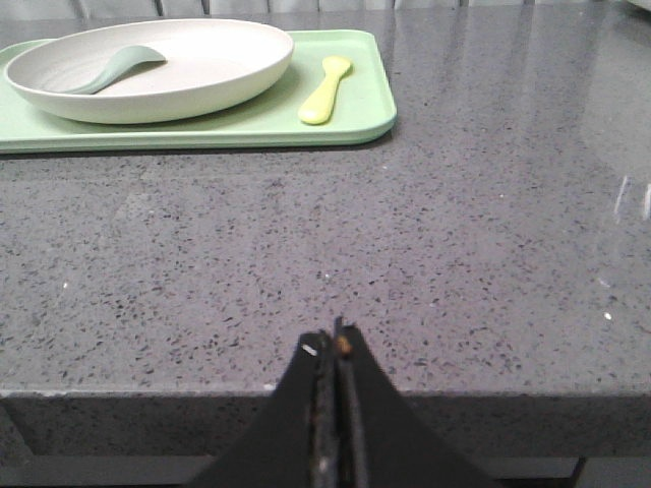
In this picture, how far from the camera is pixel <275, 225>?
25.6 cm

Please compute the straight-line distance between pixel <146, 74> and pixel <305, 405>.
43.5 cm

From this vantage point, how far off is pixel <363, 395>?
8.4 cm

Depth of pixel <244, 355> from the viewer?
18.5 cm

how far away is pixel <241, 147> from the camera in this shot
33.4 cm

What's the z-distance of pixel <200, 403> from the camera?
17.4 cm

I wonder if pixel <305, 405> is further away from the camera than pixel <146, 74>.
no

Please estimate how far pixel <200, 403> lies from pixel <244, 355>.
2.2 cm

